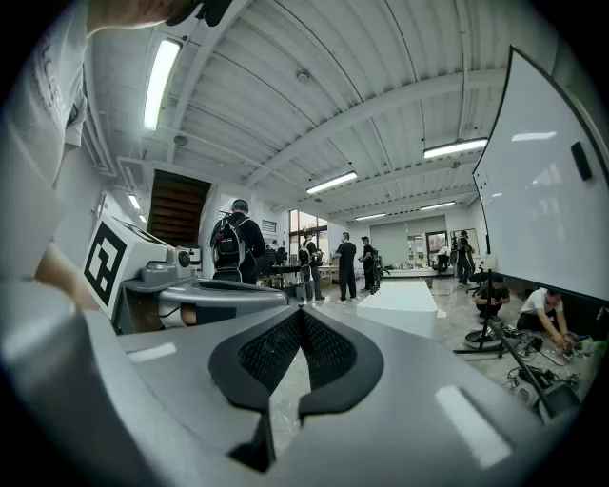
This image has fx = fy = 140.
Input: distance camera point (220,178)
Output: 256 cm
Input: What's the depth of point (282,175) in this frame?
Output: 280 cm
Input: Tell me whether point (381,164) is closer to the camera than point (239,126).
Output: no
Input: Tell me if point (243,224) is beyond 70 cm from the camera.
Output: yes
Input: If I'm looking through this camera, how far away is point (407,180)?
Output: 295 cm
